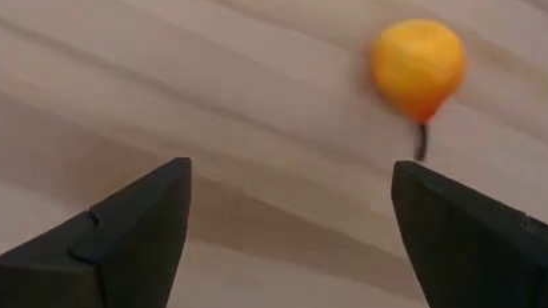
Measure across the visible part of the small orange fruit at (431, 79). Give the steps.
True span ≈ 2.9 cm
Edges: (388, 103), (465, 61)
Span in the image = sqrt((465 - 388)^2 + (103 - 61)^2) = 88 px
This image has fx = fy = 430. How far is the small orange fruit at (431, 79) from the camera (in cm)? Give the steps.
Distance = focal length * true span / span in the image = 430 * 2.9 / 88 = 14.2 cm
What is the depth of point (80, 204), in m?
0.151
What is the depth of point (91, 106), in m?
0.153
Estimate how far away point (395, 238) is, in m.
0.164
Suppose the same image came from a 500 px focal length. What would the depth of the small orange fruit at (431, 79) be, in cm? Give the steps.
Distance = focal length * true span / span in the image = 500 * 2.9 / 88 = 16.5 cm
